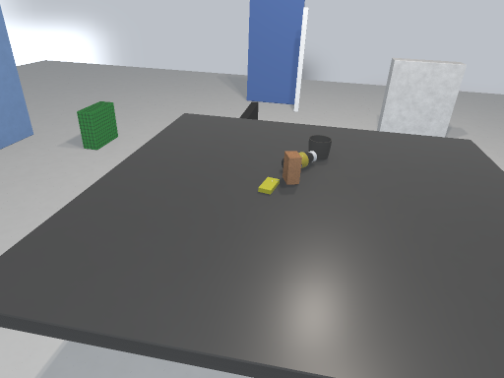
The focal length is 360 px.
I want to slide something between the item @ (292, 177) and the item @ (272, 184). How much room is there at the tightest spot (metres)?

0.017

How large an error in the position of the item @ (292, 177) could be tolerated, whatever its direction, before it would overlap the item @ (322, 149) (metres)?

0.135

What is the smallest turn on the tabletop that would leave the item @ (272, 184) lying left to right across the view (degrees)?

68

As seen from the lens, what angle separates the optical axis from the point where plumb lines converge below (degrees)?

62

